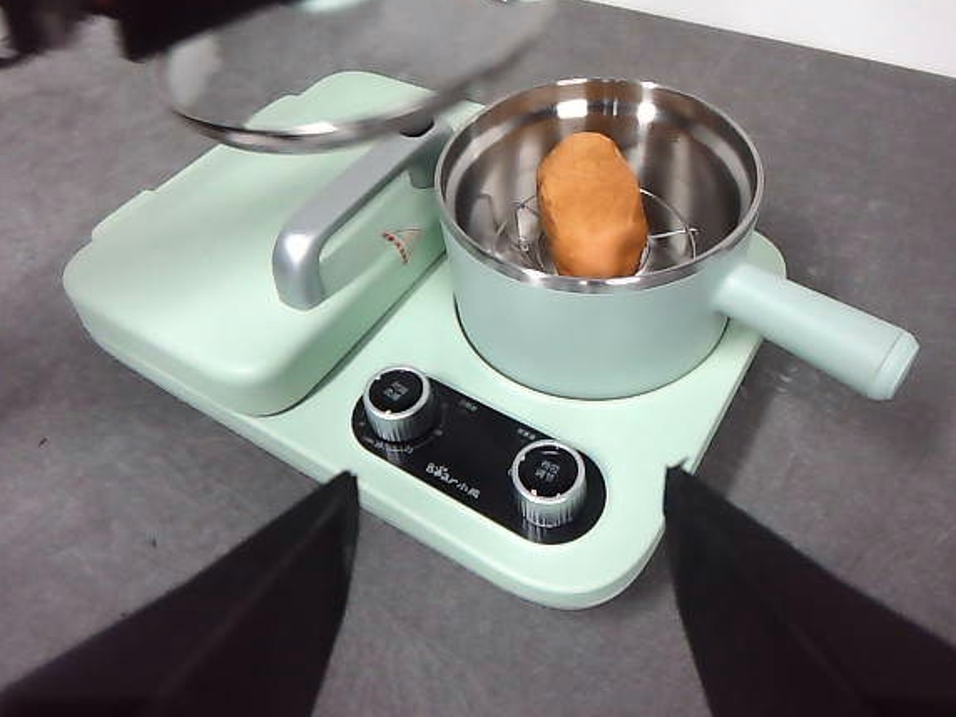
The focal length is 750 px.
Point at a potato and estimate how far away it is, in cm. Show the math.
Pixel: (592, 204)
Opposite edges: (540, 211), (642, 200)
Size in the image = √((642 − 540)² + (211 − 200)²) = 103 px
True size ≈ 4.9 cm
Distance from the camera = focal length × true size / size in the image = 750 × 4.9 / 103 = 35.7 cm
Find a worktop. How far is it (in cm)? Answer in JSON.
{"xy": [894, 550], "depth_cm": 37.4}
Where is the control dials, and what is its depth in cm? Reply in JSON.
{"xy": [547, 485], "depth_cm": 32.9}
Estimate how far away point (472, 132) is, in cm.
38.8
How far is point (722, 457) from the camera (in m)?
0.416
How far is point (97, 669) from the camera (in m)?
0.070
